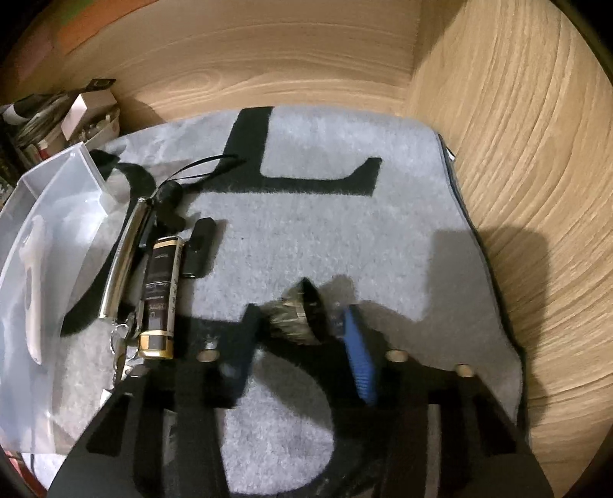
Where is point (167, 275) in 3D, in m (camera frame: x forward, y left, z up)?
(0.125, 0.079, -0.013)

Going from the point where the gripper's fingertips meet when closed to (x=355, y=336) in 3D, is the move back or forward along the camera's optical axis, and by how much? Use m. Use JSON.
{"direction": "back", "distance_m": 0.037}

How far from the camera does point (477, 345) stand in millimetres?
105

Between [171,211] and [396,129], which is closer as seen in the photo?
[171,211]

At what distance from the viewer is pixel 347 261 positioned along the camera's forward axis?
0.14m

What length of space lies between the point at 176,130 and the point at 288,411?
30.6 centimetres

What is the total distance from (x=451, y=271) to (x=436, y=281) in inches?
0.63

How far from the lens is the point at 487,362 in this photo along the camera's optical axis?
98 millimetres

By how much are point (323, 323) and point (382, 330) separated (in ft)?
0.12

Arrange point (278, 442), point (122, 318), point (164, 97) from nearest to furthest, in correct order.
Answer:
point (278, 442), point (122, 318), point (164, 97)

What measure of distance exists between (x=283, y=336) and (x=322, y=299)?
0.03 meters

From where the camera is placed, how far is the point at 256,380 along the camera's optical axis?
4.11 inches

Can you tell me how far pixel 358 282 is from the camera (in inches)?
5.27

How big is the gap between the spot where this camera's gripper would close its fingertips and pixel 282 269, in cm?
3.1

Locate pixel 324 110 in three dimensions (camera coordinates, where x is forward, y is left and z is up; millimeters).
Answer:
(227, -28, 160)

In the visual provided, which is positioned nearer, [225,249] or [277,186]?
[225,249]

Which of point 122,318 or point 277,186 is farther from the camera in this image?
point 277,186

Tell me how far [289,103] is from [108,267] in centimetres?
28.9

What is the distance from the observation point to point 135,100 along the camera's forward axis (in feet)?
0.78

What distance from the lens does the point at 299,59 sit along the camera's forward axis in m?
0.22

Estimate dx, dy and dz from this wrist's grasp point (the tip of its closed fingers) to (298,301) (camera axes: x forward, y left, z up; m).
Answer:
(-0.025, 0.002, 0.015)

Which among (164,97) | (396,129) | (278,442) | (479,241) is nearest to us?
(278,442)

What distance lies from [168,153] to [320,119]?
167 mm

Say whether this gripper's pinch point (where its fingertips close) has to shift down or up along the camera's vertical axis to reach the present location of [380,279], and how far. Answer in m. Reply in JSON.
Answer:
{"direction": "up", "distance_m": 0.021}

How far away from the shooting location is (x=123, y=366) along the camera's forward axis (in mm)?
99

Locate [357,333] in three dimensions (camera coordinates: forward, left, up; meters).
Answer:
(0.092, -0.024, -0.033)

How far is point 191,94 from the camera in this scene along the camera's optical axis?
0.25 meters
